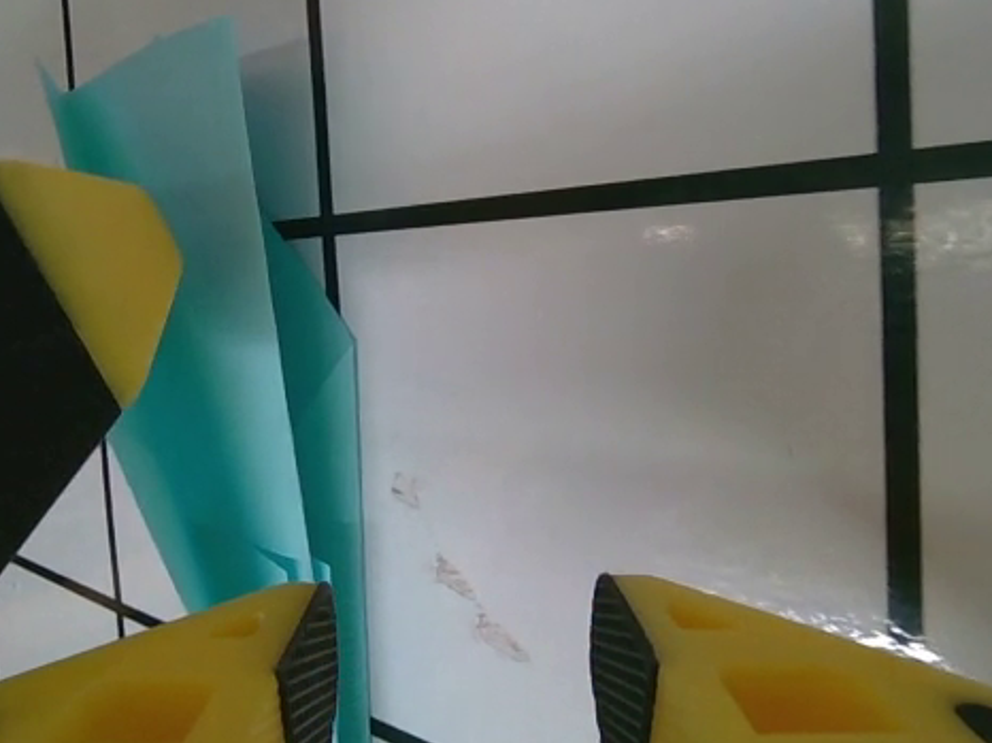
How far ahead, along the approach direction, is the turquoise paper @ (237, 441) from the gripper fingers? About 68 mm.
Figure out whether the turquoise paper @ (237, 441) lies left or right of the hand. Left.
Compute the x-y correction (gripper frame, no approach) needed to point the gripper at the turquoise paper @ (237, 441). Left by 43 mm; down by 24 mm.
